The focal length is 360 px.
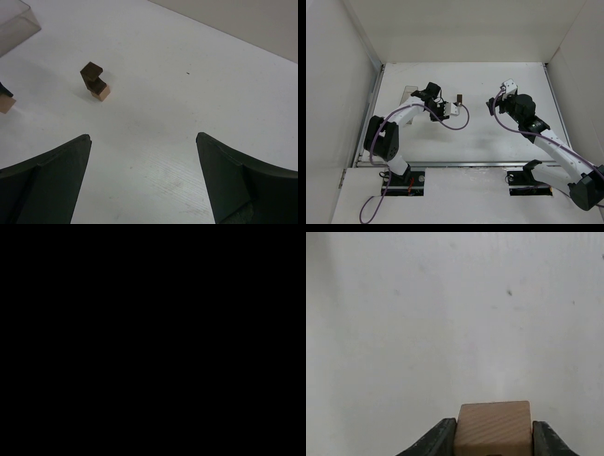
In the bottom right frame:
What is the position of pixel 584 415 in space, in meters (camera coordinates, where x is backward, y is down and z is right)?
(-0.207, 0.043, 0.079)

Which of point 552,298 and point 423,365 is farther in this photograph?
point 423,365

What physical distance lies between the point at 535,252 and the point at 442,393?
0.10 meters

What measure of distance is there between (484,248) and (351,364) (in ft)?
0.37

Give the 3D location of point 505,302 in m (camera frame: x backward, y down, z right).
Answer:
(-0.205, -0.023, 0.029)

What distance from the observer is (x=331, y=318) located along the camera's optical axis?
0.24m

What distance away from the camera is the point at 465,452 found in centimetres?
13.0

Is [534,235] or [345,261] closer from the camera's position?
[534,235]

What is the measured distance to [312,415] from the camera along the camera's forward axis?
26.4 centimetres

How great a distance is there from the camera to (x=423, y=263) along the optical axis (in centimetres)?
21.4

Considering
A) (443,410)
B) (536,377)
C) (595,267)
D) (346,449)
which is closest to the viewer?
(595,267)

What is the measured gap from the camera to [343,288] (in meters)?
0.23

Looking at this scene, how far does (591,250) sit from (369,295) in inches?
5.12

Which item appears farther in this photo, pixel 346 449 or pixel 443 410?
pixel 346 449

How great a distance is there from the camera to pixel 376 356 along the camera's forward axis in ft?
0.78

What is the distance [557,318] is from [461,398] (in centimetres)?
7.8

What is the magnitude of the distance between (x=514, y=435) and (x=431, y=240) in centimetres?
12.5

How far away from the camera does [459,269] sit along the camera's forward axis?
0.21 m

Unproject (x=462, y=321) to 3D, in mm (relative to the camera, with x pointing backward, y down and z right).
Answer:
(-215, -13, 5)

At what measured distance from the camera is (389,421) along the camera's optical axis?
0.25 meters

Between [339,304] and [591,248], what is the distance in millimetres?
151

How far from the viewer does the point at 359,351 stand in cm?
24.0

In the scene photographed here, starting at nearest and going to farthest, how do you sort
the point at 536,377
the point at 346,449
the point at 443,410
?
the point at 536,377
the point at 443,410
the point at 346,449
